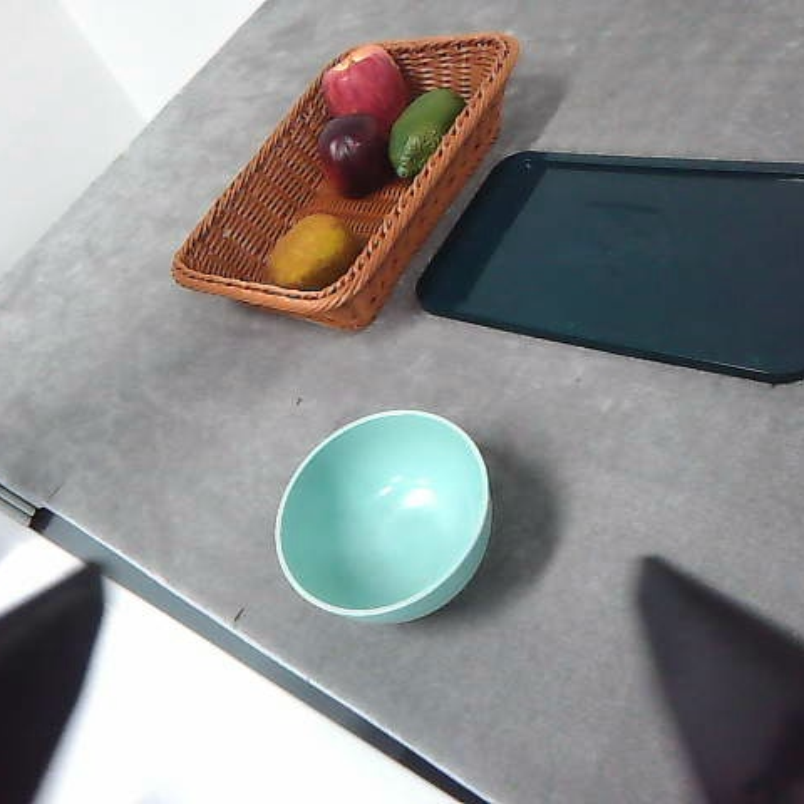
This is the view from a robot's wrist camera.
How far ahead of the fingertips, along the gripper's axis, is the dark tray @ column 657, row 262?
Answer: 37.7 cm
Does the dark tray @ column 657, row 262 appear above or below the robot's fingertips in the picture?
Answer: above
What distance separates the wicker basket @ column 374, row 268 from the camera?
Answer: 51.0 cm
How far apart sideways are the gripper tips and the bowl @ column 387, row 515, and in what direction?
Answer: right 1.0 cm
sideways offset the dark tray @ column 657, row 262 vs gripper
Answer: right 18.2 cm
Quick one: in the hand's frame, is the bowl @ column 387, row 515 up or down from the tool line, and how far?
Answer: down 15.4 cm
